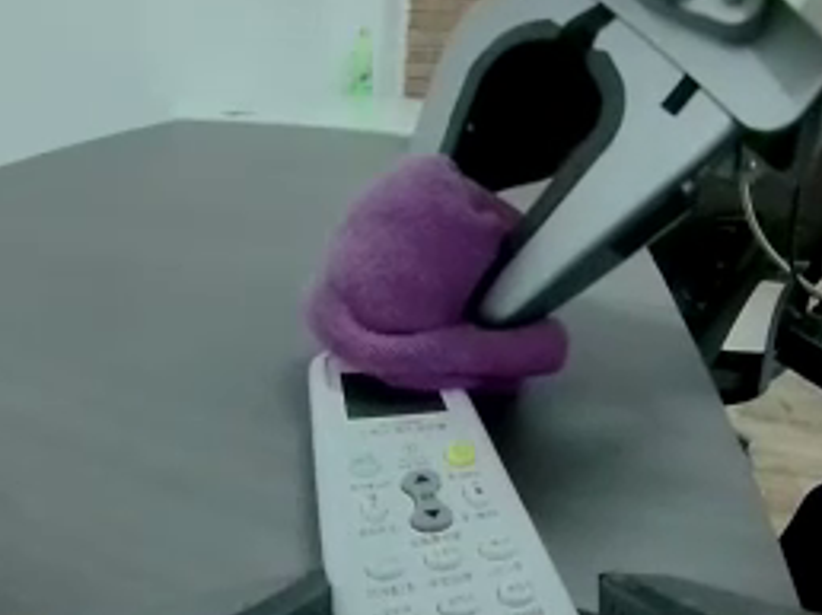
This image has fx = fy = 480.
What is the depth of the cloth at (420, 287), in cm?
14.0
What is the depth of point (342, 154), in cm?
56.2
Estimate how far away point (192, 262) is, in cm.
25.8
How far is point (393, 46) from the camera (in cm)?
138.0
